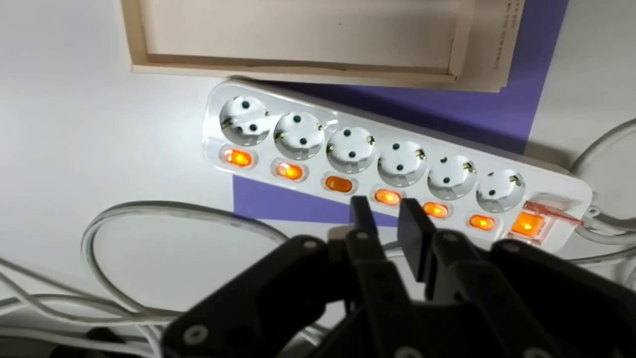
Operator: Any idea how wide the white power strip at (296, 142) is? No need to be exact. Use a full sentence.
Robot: In reality, the white power strip at (296, 142) is 3 inches wide.
